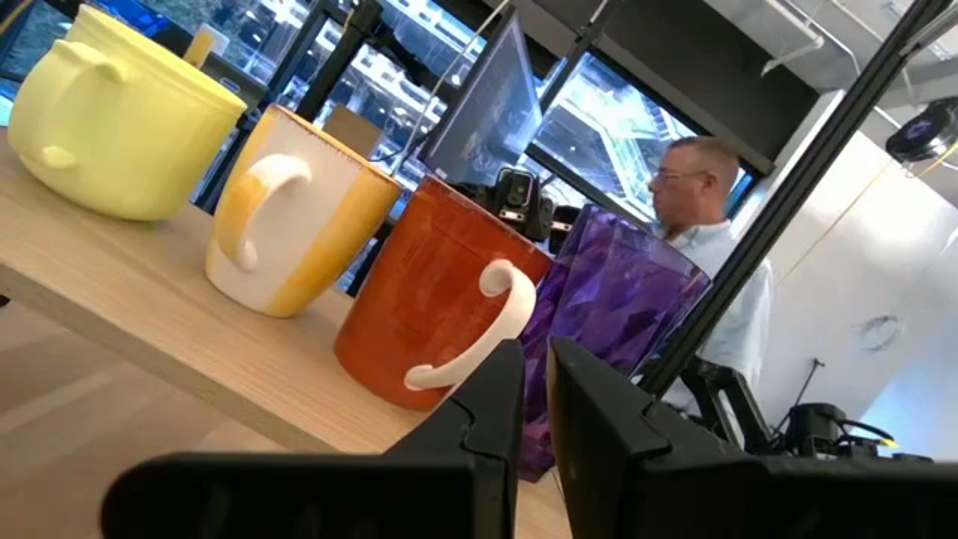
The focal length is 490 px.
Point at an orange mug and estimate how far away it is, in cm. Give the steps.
Position in the image: (434, 313)
Endpoints: (389, 400), (493, 217)
Size in the image = √((493 - 389)² + (400 - 217)²) = 210 px
Physical size ≈ 11.9 cm
Depth = focal length · physical size / size in the image = 490 · 11.9 / 210 = 27.8 cm
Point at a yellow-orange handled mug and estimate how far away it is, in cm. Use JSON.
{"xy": [307, 201], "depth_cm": 25.0}
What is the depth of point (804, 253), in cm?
333.7
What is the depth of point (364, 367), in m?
0.273
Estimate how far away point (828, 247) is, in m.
3.330
